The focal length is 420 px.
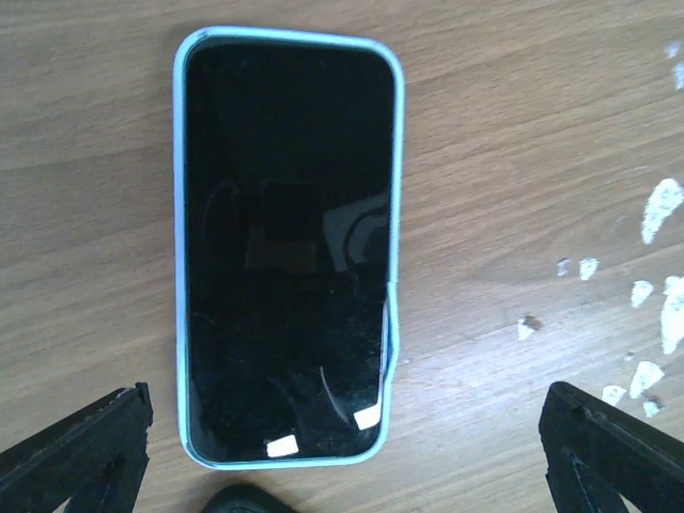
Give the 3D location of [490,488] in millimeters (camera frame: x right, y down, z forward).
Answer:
(64, 97, 177)

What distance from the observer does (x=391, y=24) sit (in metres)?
0.15

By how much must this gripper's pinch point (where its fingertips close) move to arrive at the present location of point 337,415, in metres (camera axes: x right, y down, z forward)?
(-0.002, 0.022, 0.058)

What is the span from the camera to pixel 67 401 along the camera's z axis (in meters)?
0.15

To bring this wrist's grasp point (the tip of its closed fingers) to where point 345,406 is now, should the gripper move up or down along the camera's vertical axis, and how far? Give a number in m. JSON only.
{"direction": "down", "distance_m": 0.019}

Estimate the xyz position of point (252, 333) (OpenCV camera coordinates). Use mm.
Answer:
(-31, 25, 146)

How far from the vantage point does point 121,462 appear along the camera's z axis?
84 millimetres

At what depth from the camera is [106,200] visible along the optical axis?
147 mm

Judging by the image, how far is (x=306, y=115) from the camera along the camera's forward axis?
0.14m

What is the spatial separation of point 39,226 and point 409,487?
0.17 metres

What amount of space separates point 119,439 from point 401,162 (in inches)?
4.84

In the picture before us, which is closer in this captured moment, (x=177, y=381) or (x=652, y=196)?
(x=177, y=381)

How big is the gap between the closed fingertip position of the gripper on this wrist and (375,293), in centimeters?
6.1

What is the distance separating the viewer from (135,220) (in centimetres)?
14.8

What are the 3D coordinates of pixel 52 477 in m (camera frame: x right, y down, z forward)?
(-0.045, 0.034, 0.066)

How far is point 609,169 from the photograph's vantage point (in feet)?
0.55

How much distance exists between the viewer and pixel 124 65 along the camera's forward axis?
142 millimetres

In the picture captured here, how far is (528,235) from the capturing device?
166 millimetres

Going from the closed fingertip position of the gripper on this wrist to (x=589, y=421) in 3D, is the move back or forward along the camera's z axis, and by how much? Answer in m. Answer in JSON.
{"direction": "back", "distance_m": 0.021}

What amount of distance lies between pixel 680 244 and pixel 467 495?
139 millimetres

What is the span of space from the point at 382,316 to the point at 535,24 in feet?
0.41

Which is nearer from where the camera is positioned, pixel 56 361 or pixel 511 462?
pixel 56 361

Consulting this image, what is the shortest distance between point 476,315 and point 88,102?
0.532ft
